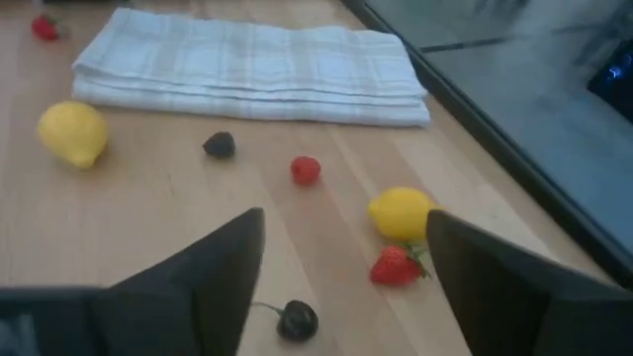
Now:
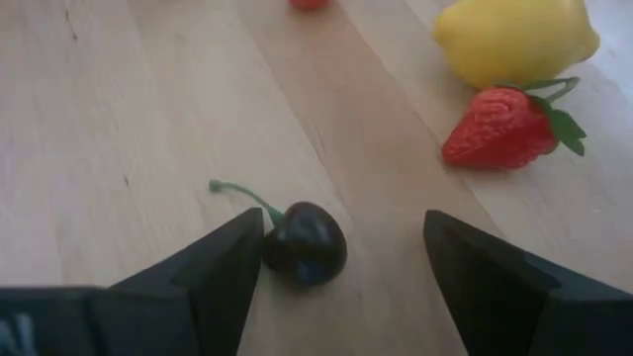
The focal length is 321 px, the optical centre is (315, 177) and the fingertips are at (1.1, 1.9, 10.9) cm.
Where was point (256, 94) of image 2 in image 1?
[274, 235]
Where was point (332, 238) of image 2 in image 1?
[311, 320]
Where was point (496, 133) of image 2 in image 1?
[393, 268]
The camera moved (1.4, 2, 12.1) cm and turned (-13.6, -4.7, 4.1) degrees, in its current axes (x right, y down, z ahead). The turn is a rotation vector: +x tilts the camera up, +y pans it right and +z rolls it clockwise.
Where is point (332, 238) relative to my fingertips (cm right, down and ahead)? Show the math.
In image 1: (311, 320)
Lens distortion: small, but there's too little parallax to triangulate reliably
Depth ≈ 9.6 cm
Right of the camera = (x - centre x) × depth / focal length = (332 - 315) × 9.6 / 321 = 0.5 cm
Down from the camera = (y - centre y) × depth / focal length = (238 - 177) × 9.6 / 321 = 1.8 cm
Offset = (right, down, depth) - fingertips = (0.5, 1.8, 9.6) - (1.1, 1.9, 10.9) = (-0.6, -0.1, -1.3) cm
Would closing now pinch that exact spot? yes
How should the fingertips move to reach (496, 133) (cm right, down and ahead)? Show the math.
In image 1: (393, 268)
Lens distortion: small
Without the rotation = (393, 268) rotated by (13.6, 4.7, -4.1) degrees = (422, 184)
Disparity in x = 422 - 496 = -74 px
Pixels from centre = 422 - 315 = 107 px
Depth = (focal length × move right - pixels from centre × move ahead) / disparity = (321 × 1.4 - 107 × 12.1) / (-74) = (449.4 - 1294.7) / (-74) = -845.3 / (-74) = 11.4 cm
Right of the camera = (x - centre x) × depth / focal length = (496 - 315) × 11.4 / 321 = 6.4 cm
Down from the camera = (y - centre y) × depth / focal length = (133 - 177) × 11.4 / 321 = -1.6 cm
Offset = (right, down, depth) - fingertips = (6.4, -1.6, 11.4) - (1.1, 1.9, 10.9) = (5.3, -3.5, 0.5) cm
Would closing now pinch that exact spot? no
